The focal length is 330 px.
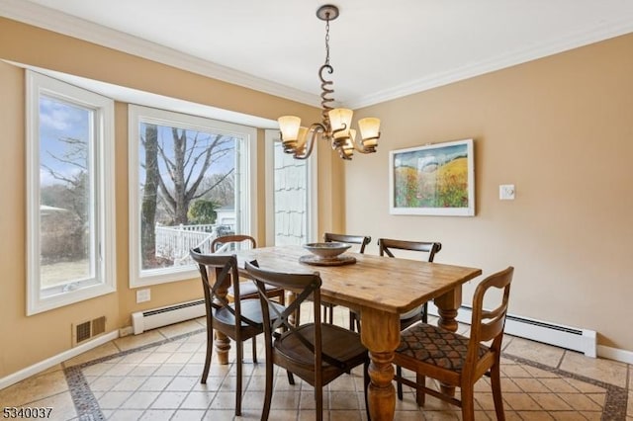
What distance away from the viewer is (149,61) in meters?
2.78

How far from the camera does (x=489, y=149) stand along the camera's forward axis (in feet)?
10.2

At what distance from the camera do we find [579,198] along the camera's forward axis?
2.62 metres

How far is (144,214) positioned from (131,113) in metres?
0.95

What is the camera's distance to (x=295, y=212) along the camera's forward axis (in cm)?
429

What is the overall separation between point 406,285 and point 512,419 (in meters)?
0.98

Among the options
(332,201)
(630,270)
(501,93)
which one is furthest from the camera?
(332,201)

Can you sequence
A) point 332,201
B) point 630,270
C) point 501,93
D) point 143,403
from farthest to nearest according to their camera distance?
point 332,201 → point 501,93 → point 630,270 → point 143,403

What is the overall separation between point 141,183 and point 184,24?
4.92ft

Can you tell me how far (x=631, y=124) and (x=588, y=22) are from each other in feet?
2.67

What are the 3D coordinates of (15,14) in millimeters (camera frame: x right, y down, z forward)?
(-1974, -1287, 2152)

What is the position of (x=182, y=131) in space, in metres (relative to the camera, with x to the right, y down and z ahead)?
(-1.41, -0.83, 3.45)

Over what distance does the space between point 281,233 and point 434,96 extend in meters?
2.41

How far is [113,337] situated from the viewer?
2891mm

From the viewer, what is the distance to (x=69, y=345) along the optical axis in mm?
2572

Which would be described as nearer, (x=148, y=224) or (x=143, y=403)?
(x=143, y=403)

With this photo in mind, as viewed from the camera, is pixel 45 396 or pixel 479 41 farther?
pixel 479 41

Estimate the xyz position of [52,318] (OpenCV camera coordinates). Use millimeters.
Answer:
(-1980, 813, 2467)

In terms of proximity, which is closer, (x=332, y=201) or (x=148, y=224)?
(x=148, y=224)

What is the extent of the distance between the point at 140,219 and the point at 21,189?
97 centimetres

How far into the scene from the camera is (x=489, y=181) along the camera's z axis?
311 centimetres

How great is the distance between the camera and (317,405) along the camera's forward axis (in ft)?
5.05

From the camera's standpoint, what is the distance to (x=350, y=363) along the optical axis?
1.63 m
